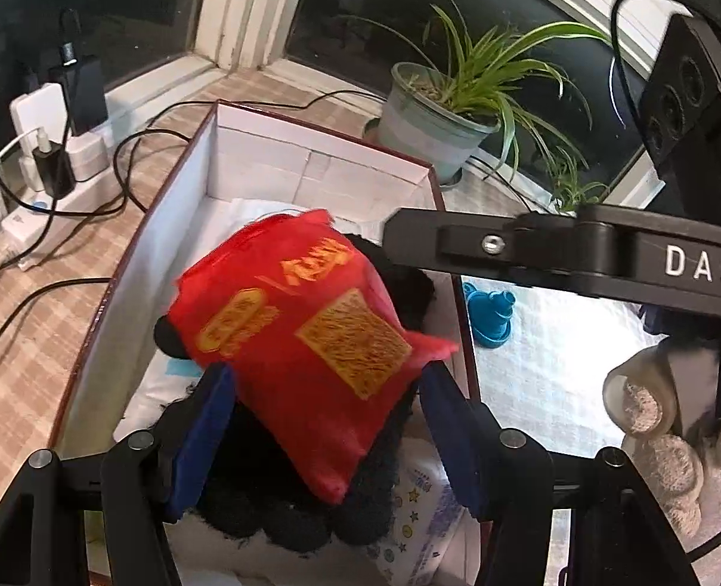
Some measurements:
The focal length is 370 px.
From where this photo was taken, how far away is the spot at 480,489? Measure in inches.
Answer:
3 inches
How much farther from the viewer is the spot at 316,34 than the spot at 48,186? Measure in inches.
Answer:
11 inches
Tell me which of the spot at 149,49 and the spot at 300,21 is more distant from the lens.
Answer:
The spot at 300,21
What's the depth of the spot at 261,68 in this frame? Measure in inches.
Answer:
20 inches
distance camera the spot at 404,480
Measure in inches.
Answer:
6 inches
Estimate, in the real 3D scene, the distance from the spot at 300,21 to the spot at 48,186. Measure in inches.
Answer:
19 inches
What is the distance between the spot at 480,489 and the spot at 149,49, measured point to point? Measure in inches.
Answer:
21 inches
